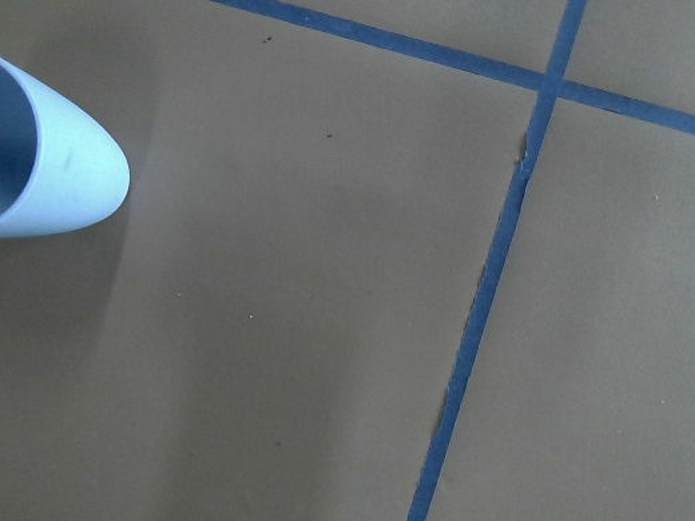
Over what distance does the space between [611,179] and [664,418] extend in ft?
0.437

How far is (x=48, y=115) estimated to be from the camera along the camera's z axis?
0.262 m

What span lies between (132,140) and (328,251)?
128 mm

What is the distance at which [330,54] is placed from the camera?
34.7 cm

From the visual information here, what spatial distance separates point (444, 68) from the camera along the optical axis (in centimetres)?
34.0

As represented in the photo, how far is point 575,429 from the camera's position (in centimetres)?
33.1

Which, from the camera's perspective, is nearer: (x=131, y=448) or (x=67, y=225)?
(x=67, y=225)

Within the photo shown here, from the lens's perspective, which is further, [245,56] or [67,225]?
[245,56]

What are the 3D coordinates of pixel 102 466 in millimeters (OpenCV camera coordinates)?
(-140, 119, 358)

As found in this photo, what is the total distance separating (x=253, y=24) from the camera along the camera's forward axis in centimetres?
35.1

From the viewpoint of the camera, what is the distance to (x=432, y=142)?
34.0cm

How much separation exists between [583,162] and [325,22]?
6.35 inches

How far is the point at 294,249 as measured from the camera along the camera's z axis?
1.140ft

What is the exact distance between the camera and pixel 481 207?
0.337 metres

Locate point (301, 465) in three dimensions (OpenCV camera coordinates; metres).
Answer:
(-0.026, 0.115, 0.346)

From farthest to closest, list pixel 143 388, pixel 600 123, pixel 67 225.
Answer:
pixel 143 388 > pixel 600 123 > pixel 67 225

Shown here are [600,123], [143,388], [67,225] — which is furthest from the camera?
[143,388]

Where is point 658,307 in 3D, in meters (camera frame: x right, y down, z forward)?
(0.168, 0.026, 0.327)

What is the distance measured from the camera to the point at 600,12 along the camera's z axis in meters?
0.332

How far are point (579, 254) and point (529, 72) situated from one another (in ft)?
0.337

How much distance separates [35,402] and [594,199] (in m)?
0.336

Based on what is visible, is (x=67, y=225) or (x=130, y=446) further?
(x=130, y=446)

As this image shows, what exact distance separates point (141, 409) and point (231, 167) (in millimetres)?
147
